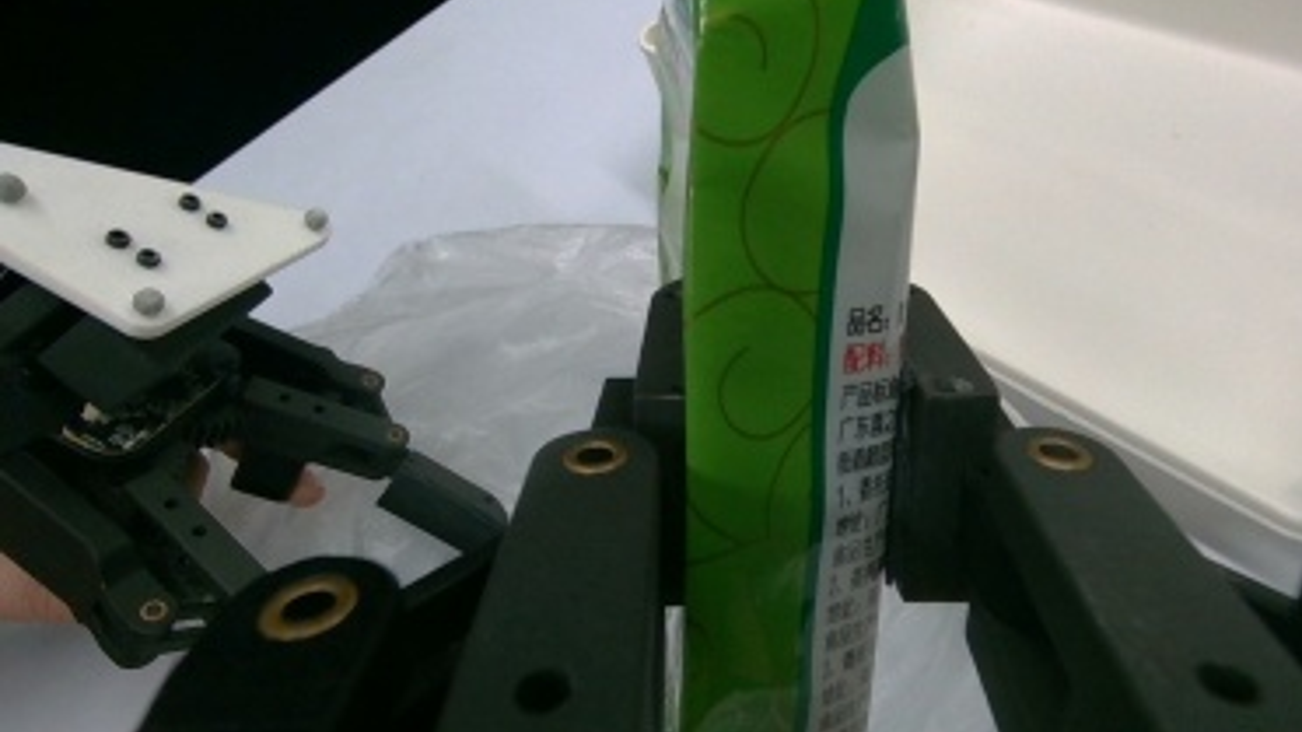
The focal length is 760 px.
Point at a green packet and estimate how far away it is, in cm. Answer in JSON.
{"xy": [775, 43], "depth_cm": 6.5}
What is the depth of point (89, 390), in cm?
17.7
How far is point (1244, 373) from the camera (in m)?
0.244
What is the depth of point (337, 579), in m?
0.060
